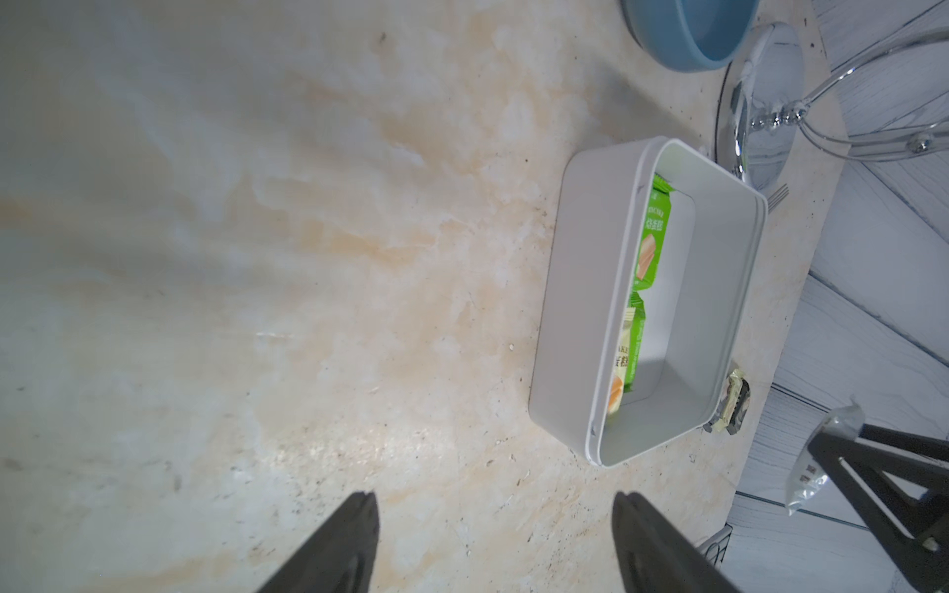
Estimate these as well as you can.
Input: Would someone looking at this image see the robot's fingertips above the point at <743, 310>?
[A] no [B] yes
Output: [A]
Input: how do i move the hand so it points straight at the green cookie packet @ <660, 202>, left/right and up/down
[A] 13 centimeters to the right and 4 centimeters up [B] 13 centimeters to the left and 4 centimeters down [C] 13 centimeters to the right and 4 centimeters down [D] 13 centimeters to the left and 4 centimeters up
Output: [A]
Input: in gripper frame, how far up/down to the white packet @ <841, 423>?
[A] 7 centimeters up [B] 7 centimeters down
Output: [B]
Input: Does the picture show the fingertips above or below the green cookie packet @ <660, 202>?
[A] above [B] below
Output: [B]
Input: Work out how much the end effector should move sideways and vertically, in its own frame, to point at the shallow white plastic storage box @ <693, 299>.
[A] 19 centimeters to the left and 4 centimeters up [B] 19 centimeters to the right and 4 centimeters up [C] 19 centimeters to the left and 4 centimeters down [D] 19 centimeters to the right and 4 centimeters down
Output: [D]
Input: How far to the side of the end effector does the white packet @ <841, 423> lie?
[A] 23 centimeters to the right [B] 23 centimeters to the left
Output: [A]
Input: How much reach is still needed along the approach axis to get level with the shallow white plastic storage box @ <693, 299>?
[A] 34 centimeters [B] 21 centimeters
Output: [B]
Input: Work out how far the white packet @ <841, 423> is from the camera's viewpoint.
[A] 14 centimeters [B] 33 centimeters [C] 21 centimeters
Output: [C]
